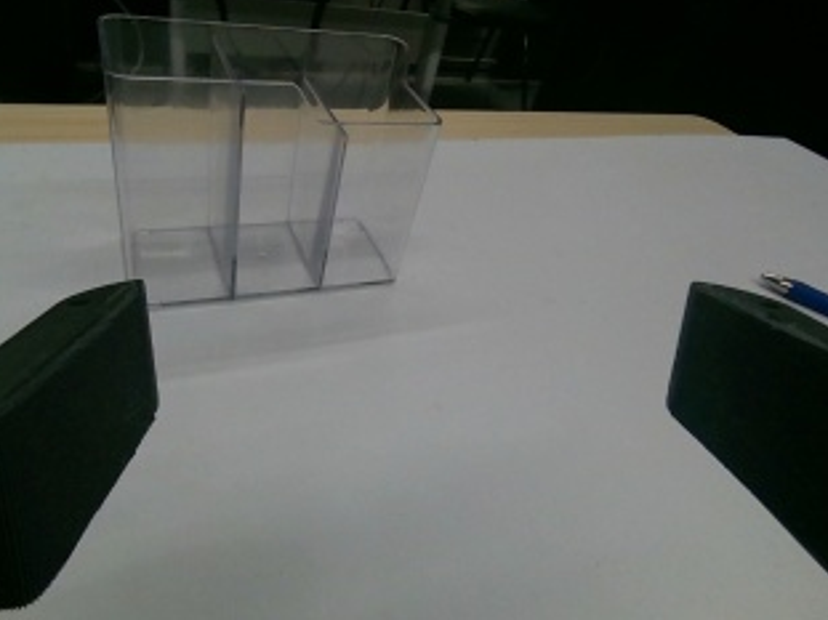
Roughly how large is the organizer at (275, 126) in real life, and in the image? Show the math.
True span: about 12.4 cm
Edges: (115, 163), (438, 130)
Span in pixels = sqrt((438 - 115)^2 + (163 - 130)^2) = 325 px
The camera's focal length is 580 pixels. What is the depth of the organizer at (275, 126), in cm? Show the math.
Distance from the camera = focal length * true span / span in pixels = 580 * 12.4 / 325 = 22.1 cm
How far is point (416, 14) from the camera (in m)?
1.530
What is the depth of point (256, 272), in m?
0.257
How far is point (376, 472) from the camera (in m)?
0.207
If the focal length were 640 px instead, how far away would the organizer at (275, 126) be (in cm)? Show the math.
Distance from the camera = focal length * true span / span in pixels = 640 * 12.4 / 325 = 24.4 cm
